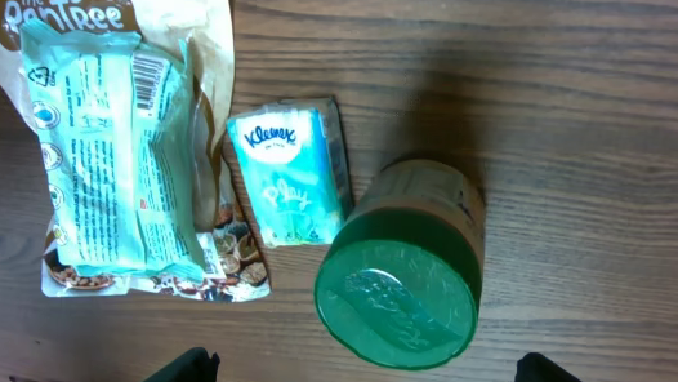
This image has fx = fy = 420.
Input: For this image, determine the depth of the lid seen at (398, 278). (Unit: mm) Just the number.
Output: 155
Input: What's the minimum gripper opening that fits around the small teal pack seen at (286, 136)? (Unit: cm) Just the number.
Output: 5.4
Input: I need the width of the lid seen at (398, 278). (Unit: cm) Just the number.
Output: 6.2
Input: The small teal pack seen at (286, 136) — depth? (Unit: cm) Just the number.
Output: 20.4
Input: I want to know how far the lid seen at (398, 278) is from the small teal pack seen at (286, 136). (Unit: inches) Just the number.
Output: 3.7
